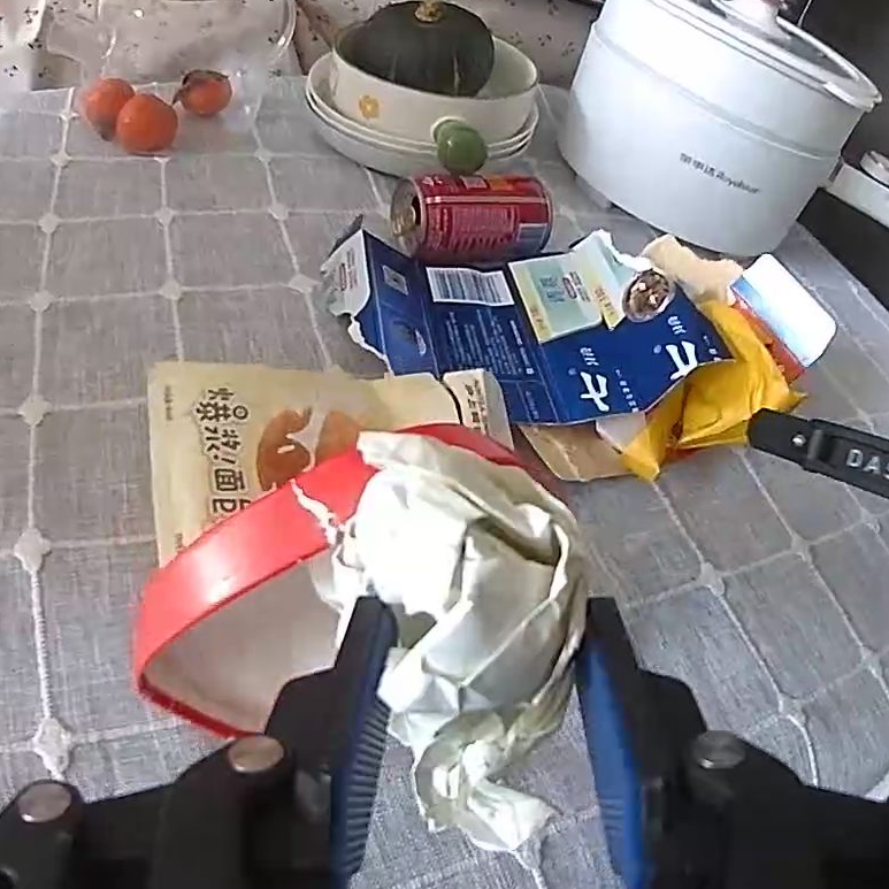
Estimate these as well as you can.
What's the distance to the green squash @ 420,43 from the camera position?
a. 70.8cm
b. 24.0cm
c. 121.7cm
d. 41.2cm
d

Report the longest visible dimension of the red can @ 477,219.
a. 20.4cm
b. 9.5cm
b

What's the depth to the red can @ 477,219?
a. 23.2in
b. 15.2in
b

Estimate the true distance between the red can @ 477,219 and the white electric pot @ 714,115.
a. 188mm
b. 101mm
a

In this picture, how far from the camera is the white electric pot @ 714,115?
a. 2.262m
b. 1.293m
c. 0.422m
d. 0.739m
c

